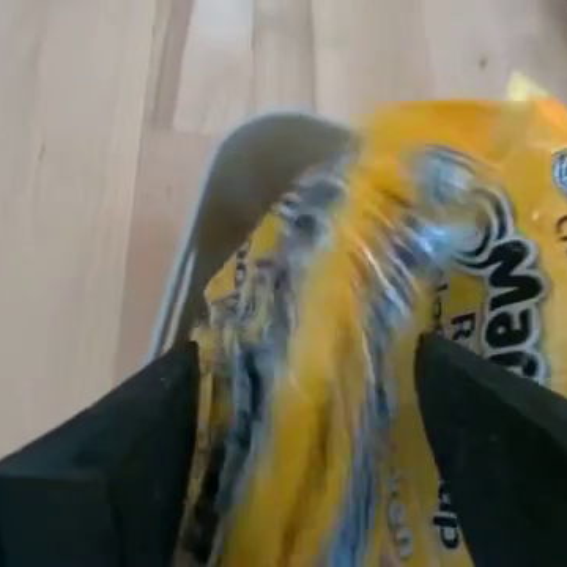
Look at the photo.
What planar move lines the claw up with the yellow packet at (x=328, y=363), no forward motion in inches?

right: 0.2 inches, then up: 0.2 inches

